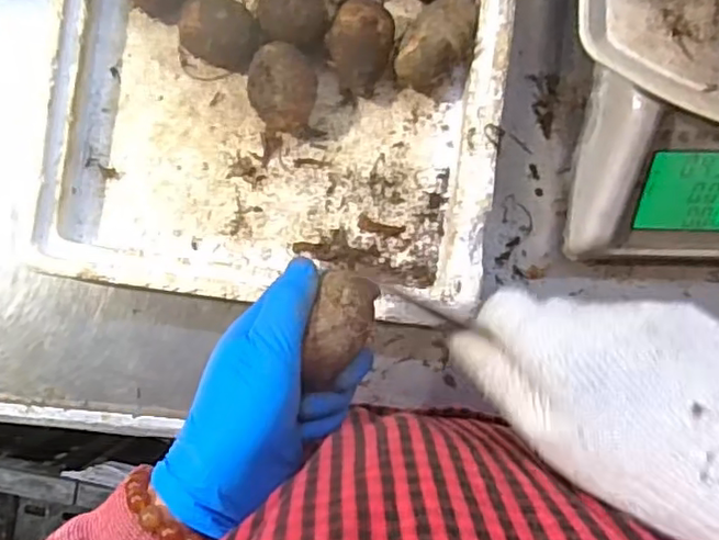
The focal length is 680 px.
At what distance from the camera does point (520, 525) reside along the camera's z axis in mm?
234

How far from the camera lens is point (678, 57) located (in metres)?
0.38

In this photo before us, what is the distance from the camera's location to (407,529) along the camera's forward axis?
0.23 m

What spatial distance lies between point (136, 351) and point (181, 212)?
0.10 m

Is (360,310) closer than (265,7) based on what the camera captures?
Yes

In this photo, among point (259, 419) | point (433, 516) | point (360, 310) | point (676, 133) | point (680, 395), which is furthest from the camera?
point (676, 133)

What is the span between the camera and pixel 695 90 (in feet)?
1.23

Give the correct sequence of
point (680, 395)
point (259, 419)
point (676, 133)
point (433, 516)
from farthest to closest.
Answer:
point (676, 133) → point (259, 419) → point (680, 395) → point (433, 516)

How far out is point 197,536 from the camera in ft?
0.89

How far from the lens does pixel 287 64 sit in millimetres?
430

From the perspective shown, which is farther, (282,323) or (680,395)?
(282,323)

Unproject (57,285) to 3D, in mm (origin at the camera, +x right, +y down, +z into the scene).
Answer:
(-217, 12, 461)

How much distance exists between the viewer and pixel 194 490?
0.27m

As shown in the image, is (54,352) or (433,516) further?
(54,352)

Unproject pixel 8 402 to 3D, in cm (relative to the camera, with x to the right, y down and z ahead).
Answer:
(-25.4, 9.5, 45.7)

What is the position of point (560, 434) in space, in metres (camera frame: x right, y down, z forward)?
(0.075, 0.064, 0.271)

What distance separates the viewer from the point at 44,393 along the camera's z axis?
0.46m

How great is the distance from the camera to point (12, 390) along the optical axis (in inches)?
17.95

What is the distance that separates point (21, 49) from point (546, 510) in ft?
1.48

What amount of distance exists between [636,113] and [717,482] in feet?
0.76

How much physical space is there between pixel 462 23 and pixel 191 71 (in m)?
0.18

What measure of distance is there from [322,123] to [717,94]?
22.6 centimetres
